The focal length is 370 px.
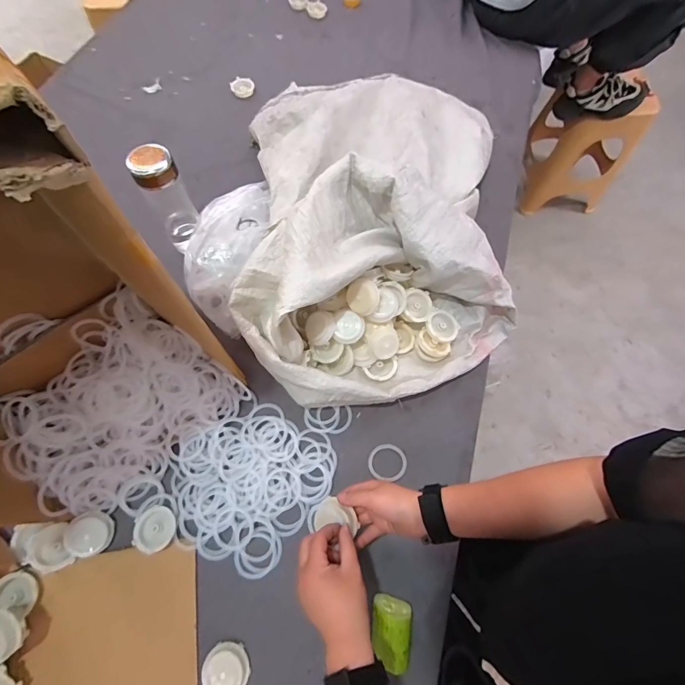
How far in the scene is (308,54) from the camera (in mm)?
1039

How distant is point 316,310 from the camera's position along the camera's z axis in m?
0.628

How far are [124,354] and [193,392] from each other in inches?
4.37

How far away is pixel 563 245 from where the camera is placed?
1.673 meters

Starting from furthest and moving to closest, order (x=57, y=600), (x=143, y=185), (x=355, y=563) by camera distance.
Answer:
(x=143, y=185) → (x=57, y=600) → (x=355, y=563)

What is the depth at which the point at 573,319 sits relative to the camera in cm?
152.9

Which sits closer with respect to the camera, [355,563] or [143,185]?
[355,563]

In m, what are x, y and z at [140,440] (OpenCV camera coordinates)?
(-0.301, 0.145, 0.545)

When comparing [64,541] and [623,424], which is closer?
[64,541]

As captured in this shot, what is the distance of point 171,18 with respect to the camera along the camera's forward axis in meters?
1.062

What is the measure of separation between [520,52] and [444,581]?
1.312 meters

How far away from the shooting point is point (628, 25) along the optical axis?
101.5 centimetres

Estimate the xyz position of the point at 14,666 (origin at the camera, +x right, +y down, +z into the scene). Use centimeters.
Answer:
(-40.8, 40.4, 45.5)

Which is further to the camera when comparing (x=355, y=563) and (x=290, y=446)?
(x=290, y=446)

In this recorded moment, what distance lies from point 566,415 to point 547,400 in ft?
0.267

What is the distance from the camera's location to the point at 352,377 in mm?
624

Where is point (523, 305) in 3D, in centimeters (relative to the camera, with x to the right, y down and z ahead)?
(75.4, -15.4, 151.9)

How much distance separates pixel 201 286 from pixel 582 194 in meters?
1.818

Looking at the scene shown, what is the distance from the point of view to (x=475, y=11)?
1100 millimetres

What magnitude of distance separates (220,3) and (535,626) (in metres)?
1.554

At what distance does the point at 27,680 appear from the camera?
1.494 ft

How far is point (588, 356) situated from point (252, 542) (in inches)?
58.87

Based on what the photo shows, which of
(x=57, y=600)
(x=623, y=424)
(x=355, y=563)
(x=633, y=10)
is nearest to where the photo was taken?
(x=355, y=563)
